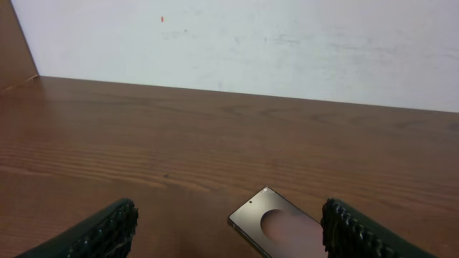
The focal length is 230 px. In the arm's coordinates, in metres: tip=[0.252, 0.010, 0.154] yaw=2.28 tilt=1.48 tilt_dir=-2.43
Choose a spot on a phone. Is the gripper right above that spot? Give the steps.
Phone: pixel (282, 232)
Spot straight below the gripper: below the image
Gap right in the image ≈ 0.071 m
Gap up in the image ≈ 0.103 m
Image right, in the arm's axes = (cos(yaw), sin(yaw)) = (cos(2.28), sin(2.28)) = (-0.651, 0.759)
Image up, in the arm's axes = (-sin(yaw), cos(yaw)) = (-0.759, -0.651)
Move = gap right × image right + gap up × image up = 0.071 × (-0.651, 0.759) + 0.103 × (-0.759, -0.651) = (-0.124, -0.013) m
New position = tip + move = (0.252, 0.010) + (-0.124, -0.013) = (0.128, -0.003) m
Length of the move = √((-0.124)² + (-0.013)²) = 0.125 m
Lined up (within 0.02 m)? 0.125 ≥ 0.02, so no
